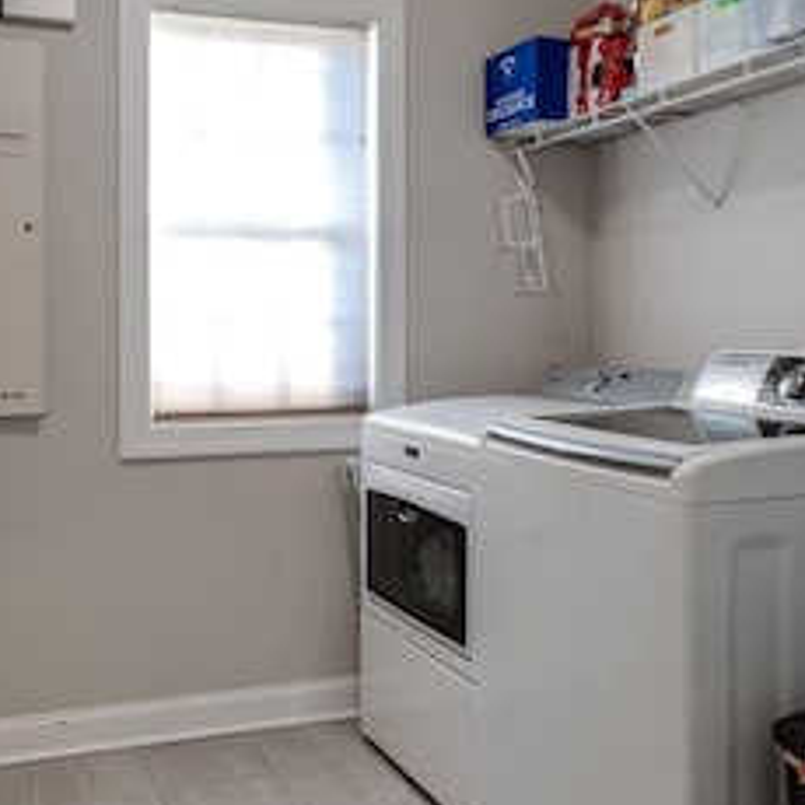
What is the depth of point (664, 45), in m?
2.479
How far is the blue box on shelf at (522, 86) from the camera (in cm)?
290.6
